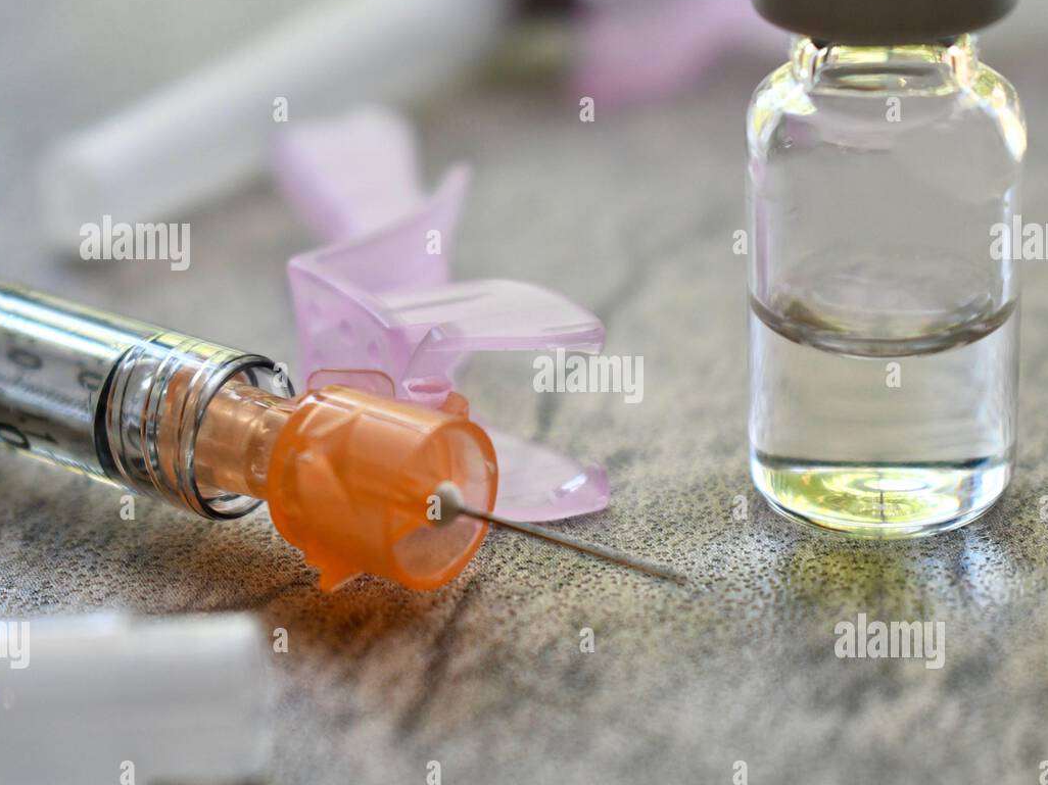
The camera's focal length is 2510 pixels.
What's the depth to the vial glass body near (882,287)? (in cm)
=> about 14.6 cm
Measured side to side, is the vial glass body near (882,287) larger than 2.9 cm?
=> no
